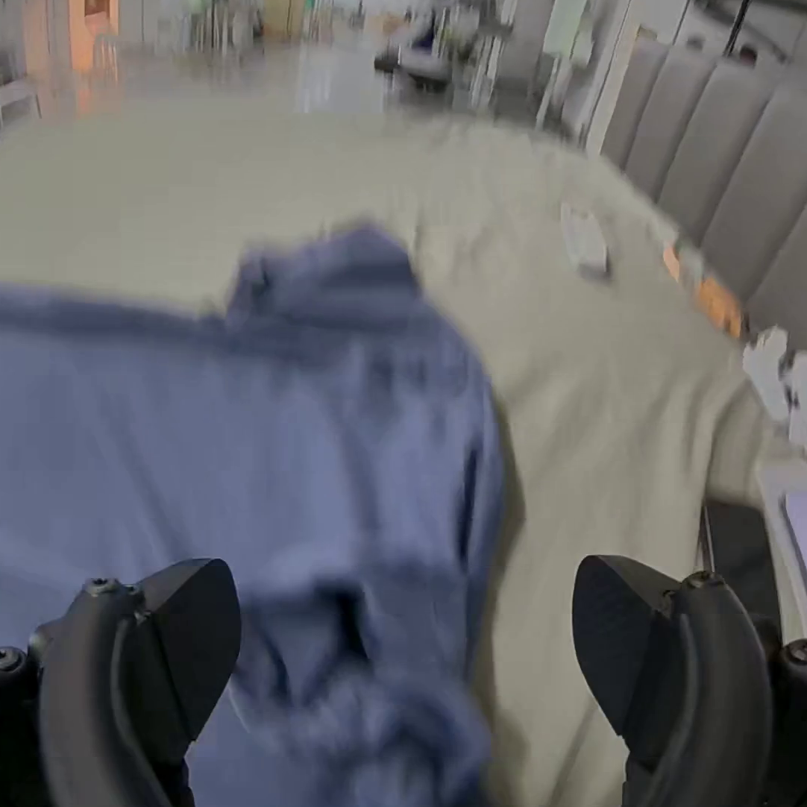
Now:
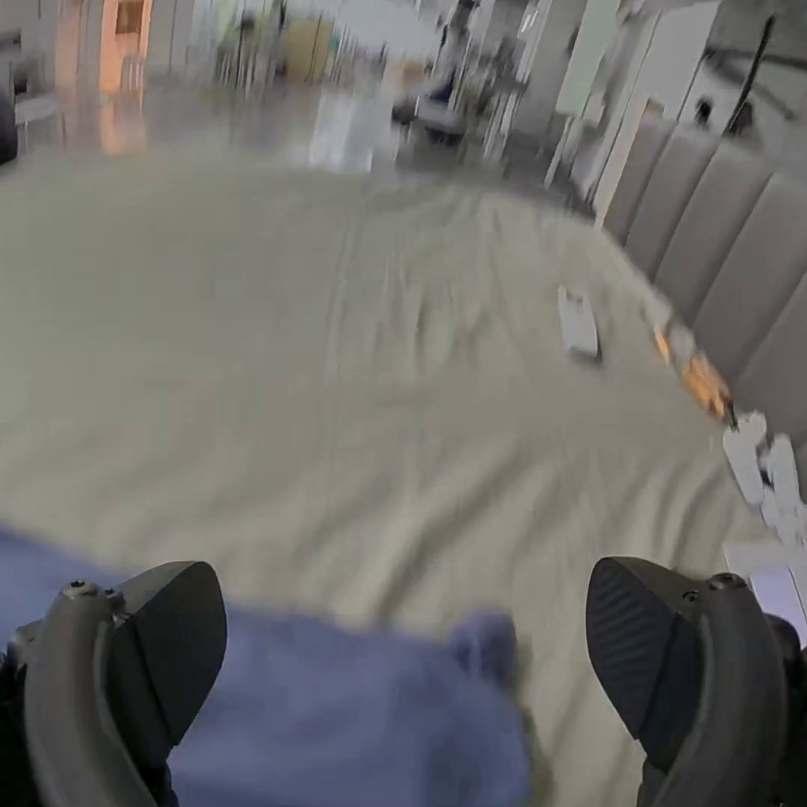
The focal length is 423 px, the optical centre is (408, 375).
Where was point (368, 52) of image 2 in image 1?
[346, 8]
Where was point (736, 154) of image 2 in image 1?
[735, 73]
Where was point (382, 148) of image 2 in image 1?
[368, 94]
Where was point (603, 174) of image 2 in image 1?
[596, 109]
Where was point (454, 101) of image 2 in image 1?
[438, 47]
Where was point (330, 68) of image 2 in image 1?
[307, 26]
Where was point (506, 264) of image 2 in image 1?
[503, 187]
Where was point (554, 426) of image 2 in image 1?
[569, 339]
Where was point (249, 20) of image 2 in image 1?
out of view
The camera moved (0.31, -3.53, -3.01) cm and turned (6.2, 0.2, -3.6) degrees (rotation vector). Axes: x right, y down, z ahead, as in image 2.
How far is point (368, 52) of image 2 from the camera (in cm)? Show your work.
Match in image 1: (346, 8)
Lens distortion: too large to triangulate
Depth ≈ 522.0 cm
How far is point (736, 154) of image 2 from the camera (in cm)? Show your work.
Match in image 1: (735, 73)
Lens distortion: too large to triangulate
Depth ≈ 53.0 cm
